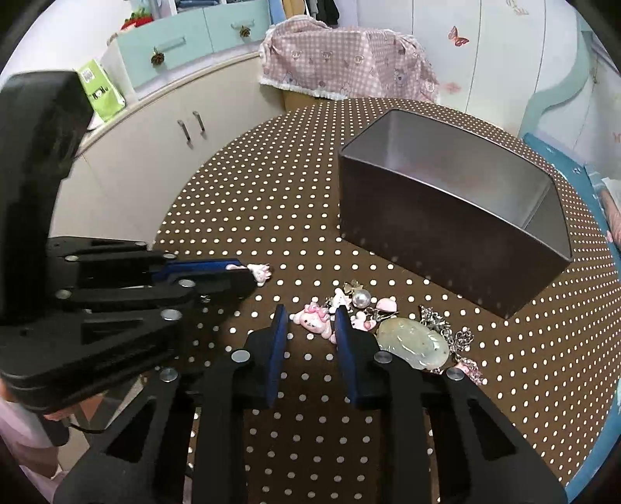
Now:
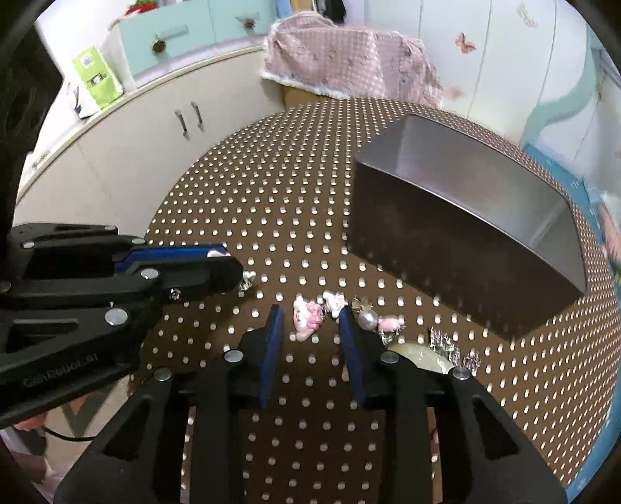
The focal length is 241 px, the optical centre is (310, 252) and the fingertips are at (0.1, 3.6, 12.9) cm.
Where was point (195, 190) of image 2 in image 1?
[201, 193]
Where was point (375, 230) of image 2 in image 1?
[366, 219]
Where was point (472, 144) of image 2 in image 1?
[457, 134]
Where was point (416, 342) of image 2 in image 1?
[407, 318]
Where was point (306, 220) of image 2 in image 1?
[303, 214]
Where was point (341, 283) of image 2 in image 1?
[336, 267]
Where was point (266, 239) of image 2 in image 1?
[267, 232]
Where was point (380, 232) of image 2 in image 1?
[371, 221]
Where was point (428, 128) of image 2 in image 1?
[412, 121]
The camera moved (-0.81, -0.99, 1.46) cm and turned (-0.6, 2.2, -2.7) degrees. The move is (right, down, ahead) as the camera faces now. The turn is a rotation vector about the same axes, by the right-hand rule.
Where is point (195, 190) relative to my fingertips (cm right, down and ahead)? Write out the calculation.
Same point in image 1: (201, 193)
Lens distortion: too large to triangulate
Estimated depth ≈ 20.7 cm
Right of the camera ≈ -11.1 cm
Down from the camera ≈ -6.0 cm
From the fingertips = (right, down, depth) − fingertips = (-11.1, -6.0, 20.7) − (0.1, 3.6, 12.9) = (-11.2, -9.6, 7.8) cm
Between the fingers? no
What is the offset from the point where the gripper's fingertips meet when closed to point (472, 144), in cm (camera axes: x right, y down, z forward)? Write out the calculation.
Same point in image 1: (457, 134)
Lens distortion: too large to triangulate
Estimated depth ≈ 12.3 cm
Right of the camera ≈ 11.0 cm
Down from the camera ≈ -7.3 cm
From the fingertips = (right, down, depth) − fingertips = (11.0, -7.3, 12.3) − (0.1, 3.6, 12.9) = (10.9, -10.9, -0.6) cm
Between the fingers? no
